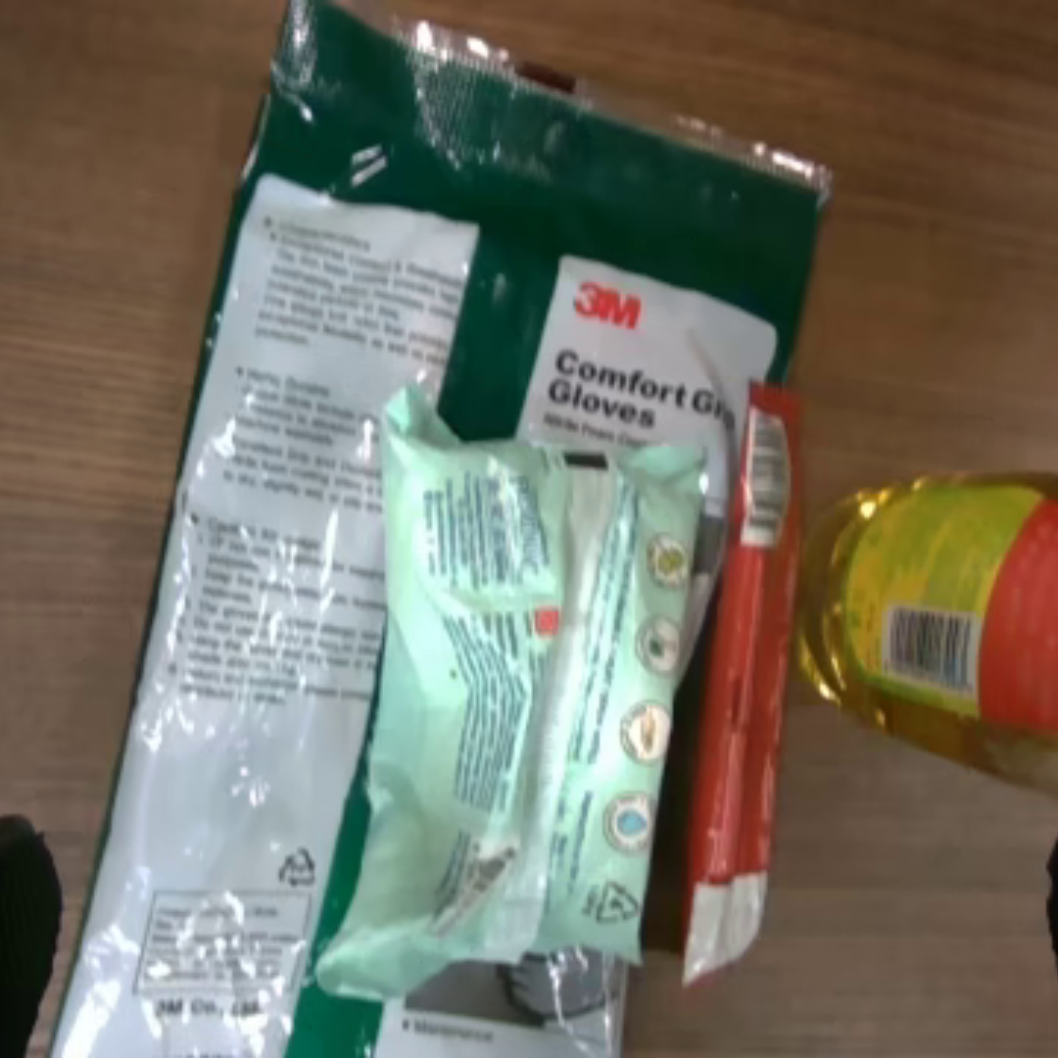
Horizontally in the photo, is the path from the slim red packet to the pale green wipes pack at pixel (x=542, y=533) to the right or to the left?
left
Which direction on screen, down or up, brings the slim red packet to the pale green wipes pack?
up
